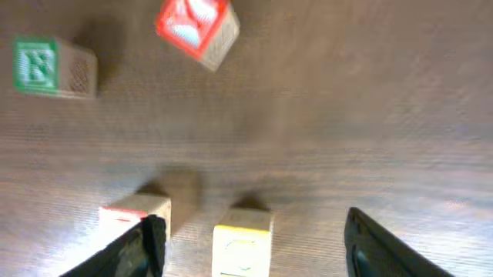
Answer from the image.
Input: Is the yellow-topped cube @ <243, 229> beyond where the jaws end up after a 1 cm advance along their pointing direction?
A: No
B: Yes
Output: B
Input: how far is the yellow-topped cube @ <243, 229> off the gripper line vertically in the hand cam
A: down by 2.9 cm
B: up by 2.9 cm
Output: A
